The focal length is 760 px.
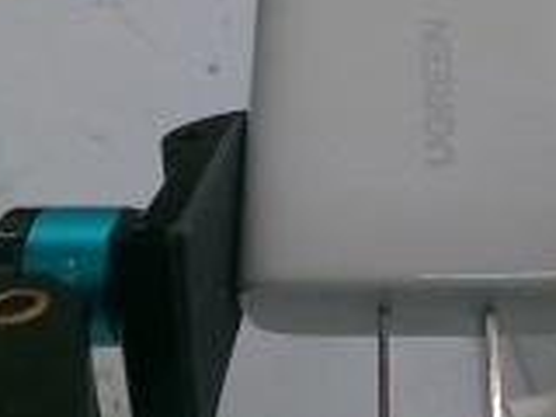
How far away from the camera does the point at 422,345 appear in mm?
239

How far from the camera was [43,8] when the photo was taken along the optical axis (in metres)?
0.34

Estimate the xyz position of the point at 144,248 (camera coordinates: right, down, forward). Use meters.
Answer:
(-0.013, 0.004, 0.075)

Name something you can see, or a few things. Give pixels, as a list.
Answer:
- white UGREEN wall charger (436, 140)

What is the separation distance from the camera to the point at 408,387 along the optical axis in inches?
9.03

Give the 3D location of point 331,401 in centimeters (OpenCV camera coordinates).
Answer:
(1.7, 5.6, 22.5)

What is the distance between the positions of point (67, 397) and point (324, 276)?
0.03m

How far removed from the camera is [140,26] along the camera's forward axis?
339mm

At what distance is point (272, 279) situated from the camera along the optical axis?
0.09 m

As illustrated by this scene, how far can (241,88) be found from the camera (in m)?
0.31

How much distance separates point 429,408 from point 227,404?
0.195 ft

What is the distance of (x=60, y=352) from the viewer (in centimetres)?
6.6

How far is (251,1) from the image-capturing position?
35.5 centimetres
